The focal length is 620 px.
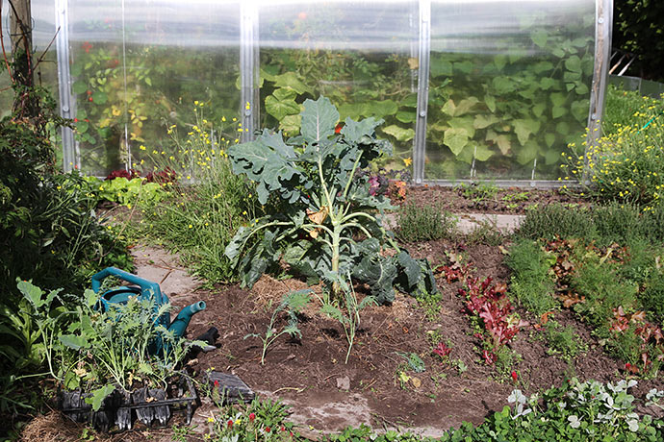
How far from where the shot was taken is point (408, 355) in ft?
12.3

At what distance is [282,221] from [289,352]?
124 cm

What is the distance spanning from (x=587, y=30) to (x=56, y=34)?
248 inches

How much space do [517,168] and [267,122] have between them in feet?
10.8

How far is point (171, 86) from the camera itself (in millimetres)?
7625

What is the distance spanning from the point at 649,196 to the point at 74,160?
6.72 metres

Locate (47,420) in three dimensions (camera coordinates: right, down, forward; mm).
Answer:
(-1338, 940, 2926)

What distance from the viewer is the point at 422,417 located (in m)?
3.16

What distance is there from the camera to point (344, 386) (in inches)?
133

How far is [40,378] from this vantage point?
10.6 feet

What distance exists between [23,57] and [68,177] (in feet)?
4.07

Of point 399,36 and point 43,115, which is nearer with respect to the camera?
point 43,115

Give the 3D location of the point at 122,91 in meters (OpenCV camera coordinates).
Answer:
(-2.55, -1.58, 7.57)

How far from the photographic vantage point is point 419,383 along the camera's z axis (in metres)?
3.47

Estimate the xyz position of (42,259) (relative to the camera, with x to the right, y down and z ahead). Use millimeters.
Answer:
(-1870, 252, 4020)

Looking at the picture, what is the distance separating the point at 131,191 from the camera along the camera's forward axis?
673 cm

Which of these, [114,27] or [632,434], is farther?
[114,27]

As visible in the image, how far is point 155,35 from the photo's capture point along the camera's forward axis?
7500 millimetres

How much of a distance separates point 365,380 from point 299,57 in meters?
5.14

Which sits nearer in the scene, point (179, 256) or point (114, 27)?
point (179, 256)

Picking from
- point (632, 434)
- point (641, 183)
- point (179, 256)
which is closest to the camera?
point (632, 434)

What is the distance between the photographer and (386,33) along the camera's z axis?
25.1 feet

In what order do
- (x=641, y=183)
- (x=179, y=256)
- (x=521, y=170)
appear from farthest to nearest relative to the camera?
(x=521, y=170) > (x=641, y=183) > (x=179, y=256)
